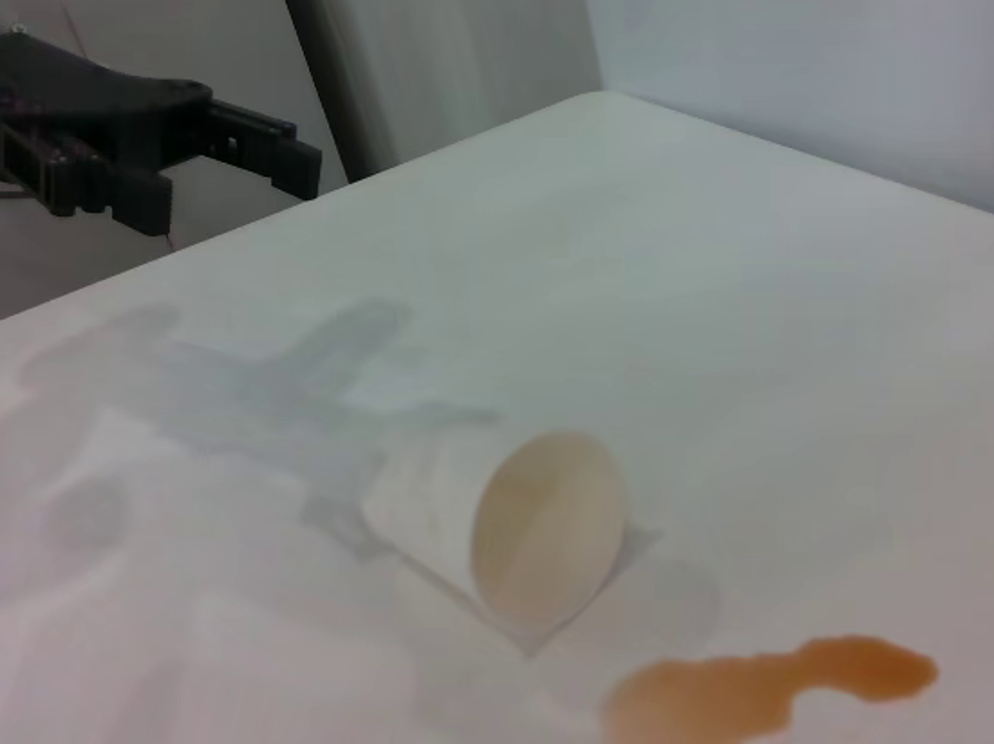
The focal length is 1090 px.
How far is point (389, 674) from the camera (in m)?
0.396
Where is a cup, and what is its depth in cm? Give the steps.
Location: (512, 519)
Edge pixels: (446, 580), (559, 432)
Size in the image = √((559 − 446)² + (580 − 432)²) = 186 px
Real size ≈ 7.5 cm
Depth = focal length × real size / size in the image = 1090 × 7.5 / 186 = 44.0 cm
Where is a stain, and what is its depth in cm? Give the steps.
Location: (729, 699)
Edge pixels: (604, 716), (937, 668)
Size in the image = √((937 − 604)² + (716 − 668)²) = 336 px
Real size ≈ 10.7 cm
Depth = focal length × real size / size in the image = 1090 × 10.7 / 336 = 34.7 cm
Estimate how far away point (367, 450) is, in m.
0.524
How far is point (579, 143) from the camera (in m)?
0.821
